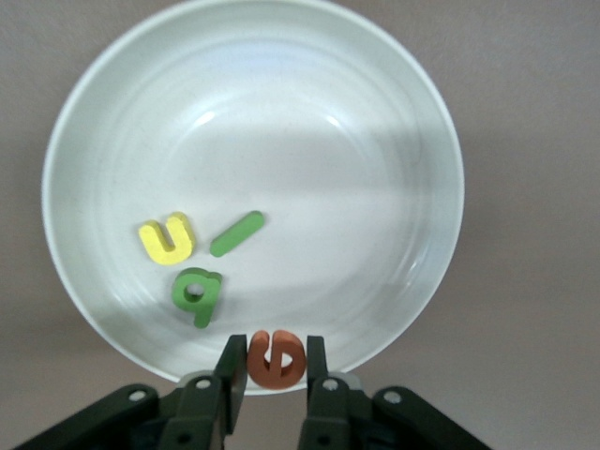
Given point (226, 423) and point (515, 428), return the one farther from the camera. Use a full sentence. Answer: Between point (226, 423) and point (515, 428), the greater distance from the camera belongs to point (515, 428).
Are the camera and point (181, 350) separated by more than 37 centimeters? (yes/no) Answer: No.
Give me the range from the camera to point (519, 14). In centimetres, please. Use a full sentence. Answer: From the lens, point (519, 14) is about 19.0 centimeters away.
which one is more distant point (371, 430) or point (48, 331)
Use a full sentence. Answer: Between point (371, 430) and point (48, 331), the one lying at greater depth is point (48, 331).
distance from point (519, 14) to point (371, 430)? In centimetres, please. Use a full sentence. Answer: The real-world distance between point (519, 14) and point (371, 430) is approximately 21.4 centimeters.
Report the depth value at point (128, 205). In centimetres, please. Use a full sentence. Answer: Relative to the camera, point (128, 205) sits at a depth of 17.7 centimeters.
